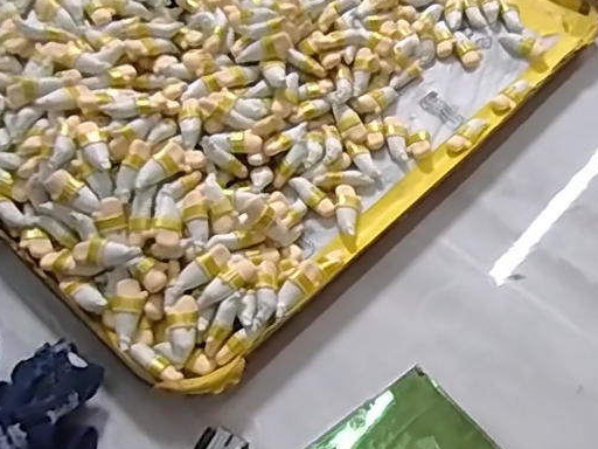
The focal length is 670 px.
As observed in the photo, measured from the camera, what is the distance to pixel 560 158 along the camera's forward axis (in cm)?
26.1

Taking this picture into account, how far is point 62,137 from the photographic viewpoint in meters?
0.232

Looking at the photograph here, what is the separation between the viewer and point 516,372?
0.216m

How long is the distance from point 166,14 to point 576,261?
0.637ft

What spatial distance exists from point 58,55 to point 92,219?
72 mm

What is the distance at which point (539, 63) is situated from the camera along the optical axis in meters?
0.283

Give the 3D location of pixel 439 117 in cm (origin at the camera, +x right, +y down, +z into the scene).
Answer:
(5.8, -4.4, 26.9)

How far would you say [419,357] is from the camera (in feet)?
0.715

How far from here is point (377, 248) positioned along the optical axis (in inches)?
9.50

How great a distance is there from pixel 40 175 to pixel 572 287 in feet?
0.620

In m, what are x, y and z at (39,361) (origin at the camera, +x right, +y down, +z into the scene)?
(-0.077, 0.041, 0.209)

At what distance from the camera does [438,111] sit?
0.887 feet

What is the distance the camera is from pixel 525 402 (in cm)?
21.0

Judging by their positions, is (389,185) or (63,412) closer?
(63,412)

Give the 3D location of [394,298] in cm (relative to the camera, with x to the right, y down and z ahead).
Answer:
(3.3, 2.6, 22.9)

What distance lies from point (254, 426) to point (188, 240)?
0.063 m

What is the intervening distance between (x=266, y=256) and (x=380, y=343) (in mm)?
48

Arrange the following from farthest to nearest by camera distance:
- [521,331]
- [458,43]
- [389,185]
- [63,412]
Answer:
1. [458,43]
2. [389,185]
3. [521,331]
4. [63,412]

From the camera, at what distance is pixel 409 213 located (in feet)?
0.818

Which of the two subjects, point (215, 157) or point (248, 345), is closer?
point (248, 345)

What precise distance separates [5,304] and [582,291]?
0.652ft

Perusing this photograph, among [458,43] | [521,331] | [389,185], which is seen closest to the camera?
[521,331]

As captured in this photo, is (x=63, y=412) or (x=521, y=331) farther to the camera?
(x=521, y=331)
